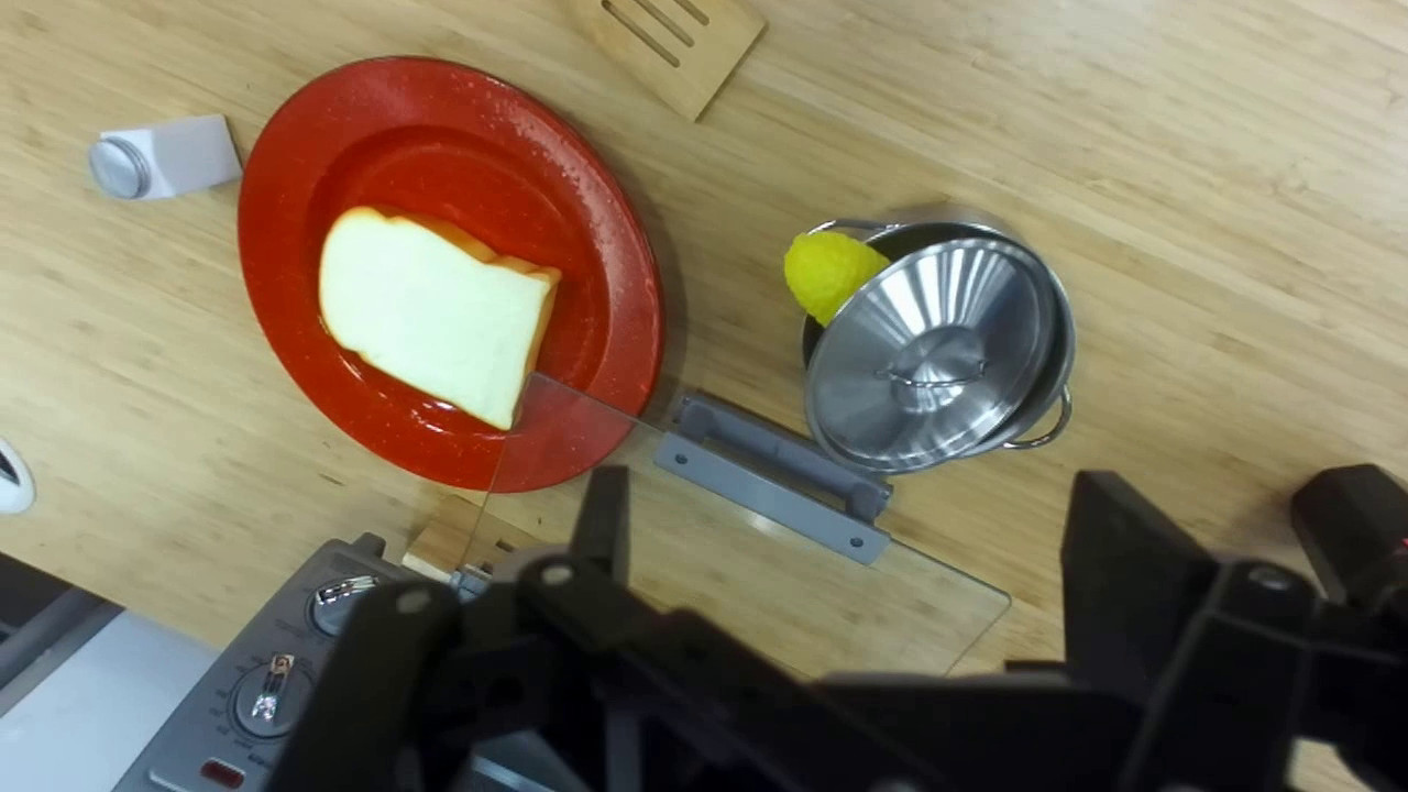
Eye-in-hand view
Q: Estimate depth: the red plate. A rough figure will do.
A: about 44cm
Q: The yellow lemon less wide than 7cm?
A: yes
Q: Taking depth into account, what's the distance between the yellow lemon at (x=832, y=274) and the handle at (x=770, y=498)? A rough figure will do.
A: about 15cm
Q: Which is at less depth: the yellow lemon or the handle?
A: the yellow lemon
